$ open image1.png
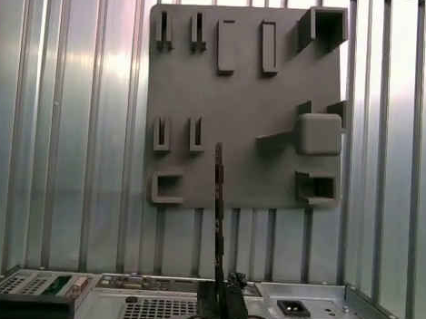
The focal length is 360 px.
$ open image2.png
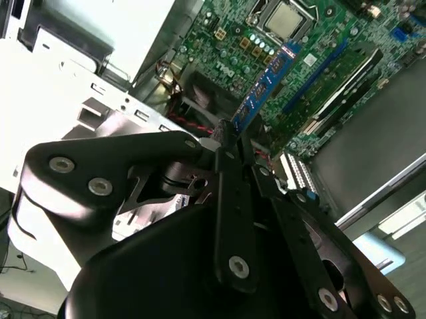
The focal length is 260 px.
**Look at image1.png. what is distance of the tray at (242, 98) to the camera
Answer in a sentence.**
The depth is 38.4 centimetres.

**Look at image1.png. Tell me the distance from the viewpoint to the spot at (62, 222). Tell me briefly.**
Roughly 37.1 centimetres.

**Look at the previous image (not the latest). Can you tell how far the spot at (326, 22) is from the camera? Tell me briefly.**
Around 37.6 centimetres.

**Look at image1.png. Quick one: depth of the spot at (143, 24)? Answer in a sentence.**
Its depth is about 38.0 centimetres.

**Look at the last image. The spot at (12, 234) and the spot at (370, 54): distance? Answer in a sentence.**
It's about 30.9 centimetres.

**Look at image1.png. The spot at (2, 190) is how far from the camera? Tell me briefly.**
Maybe 36.5 centimetres.

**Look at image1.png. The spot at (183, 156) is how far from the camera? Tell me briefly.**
Approximately 37.8 centimetres.

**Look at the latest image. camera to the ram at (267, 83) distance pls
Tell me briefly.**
Roughly 14.7 centimetres from the viewpoint.

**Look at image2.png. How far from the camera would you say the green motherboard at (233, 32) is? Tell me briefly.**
31.6 centimetres, roughly.

